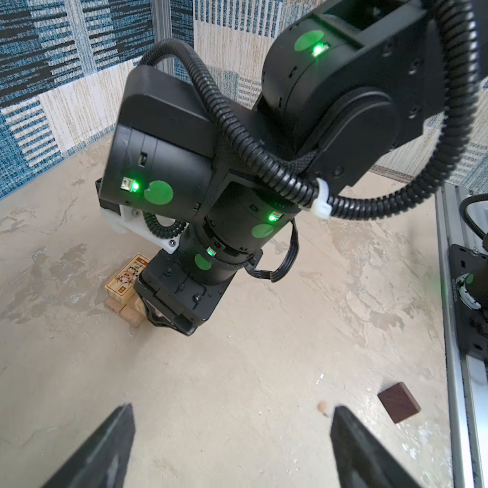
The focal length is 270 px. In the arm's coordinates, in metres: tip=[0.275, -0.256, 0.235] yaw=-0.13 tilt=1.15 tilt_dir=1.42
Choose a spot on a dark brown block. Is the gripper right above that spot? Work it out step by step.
Dark brown block: pixel (399, 402)
Spot straight below the gripper: (219, 446)
Gap right in the picture ~ 0.199 m
Gap up in the picture ~ 0.034 m
Picture right, in the arm's axes = (cos(yaw), sin(yaw)) = (cos(-0.13), sin(-0.13)) = (0.992, -0.130)
Picture up, in the arm's axes = (-sin(yaw), cos(yaw)) = (0.130, 0.992)
Move = gap right * picture right + gap up * picture up = 0.199 * (0.992, -0.130) + 0.034 * (0.130, 0.992) = (0.202, 0.008) m
New position = tip + move = (0.275, -0.256) + (0.202, 0.008) = (0.477, -0.248) m
Distance to move = sqrt(0.202**2 + 0.008**2) = 0.202 m
Lined up (within 0.02 m)? 0.202 >= 0.02, so no
